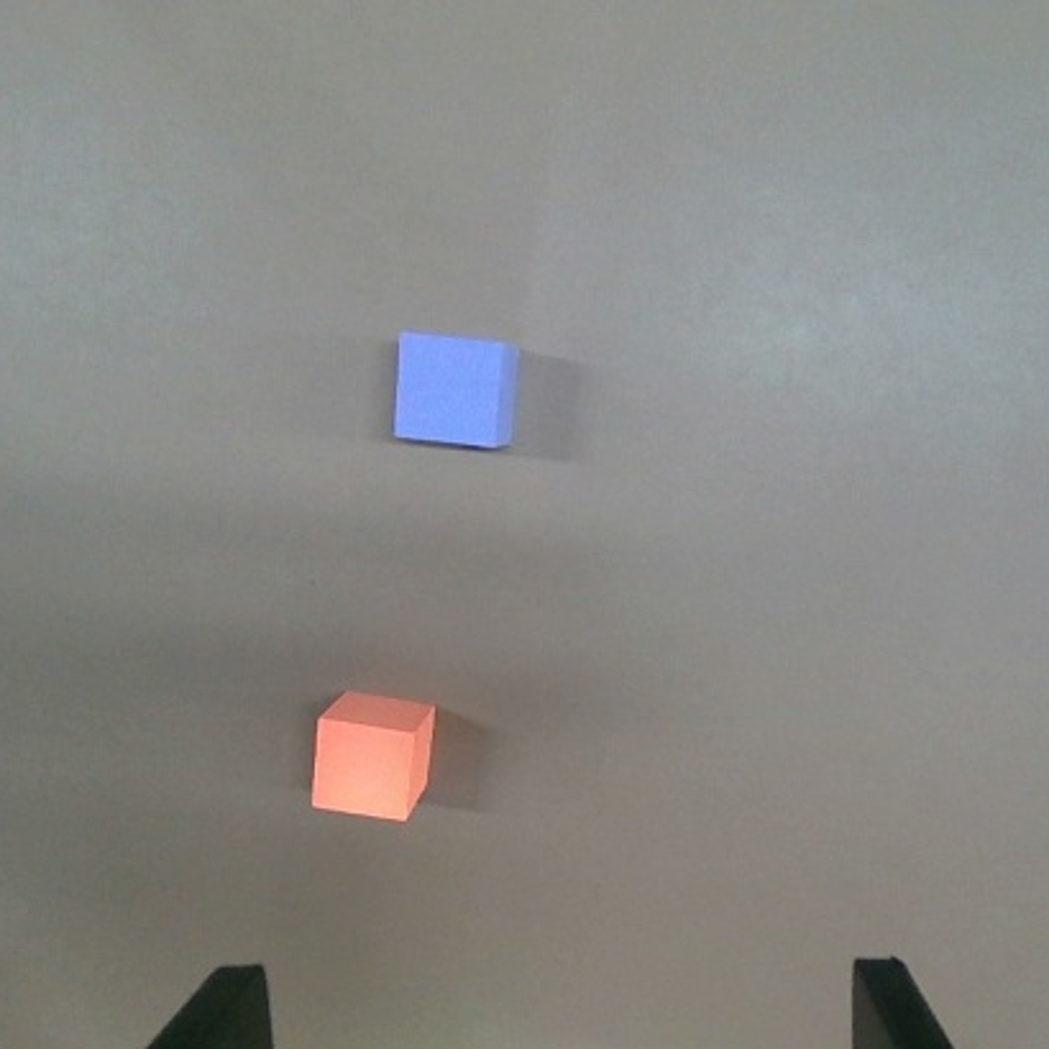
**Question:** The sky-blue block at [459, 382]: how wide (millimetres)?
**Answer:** 67 mm

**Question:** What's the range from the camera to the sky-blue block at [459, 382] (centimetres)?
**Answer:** 56.3 cm

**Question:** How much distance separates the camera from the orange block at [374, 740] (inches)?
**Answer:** 24.5 in

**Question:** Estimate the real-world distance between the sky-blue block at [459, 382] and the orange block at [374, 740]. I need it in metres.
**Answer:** 0.228 m

